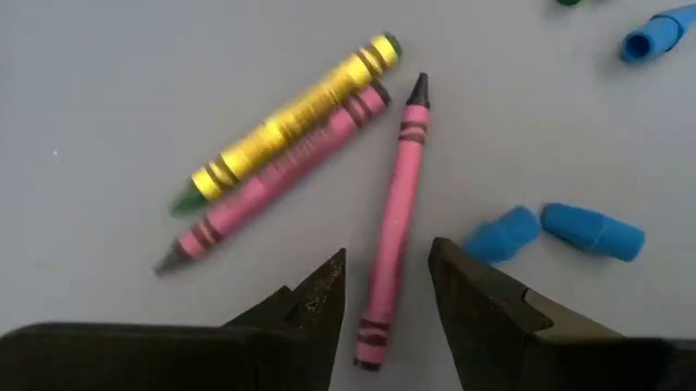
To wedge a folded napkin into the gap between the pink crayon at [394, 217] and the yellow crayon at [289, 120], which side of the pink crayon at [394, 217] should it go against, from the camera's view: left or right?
left
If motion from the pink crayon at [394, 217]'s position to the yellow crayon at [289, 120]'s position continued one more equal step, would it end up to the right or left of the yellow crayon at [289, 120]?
left
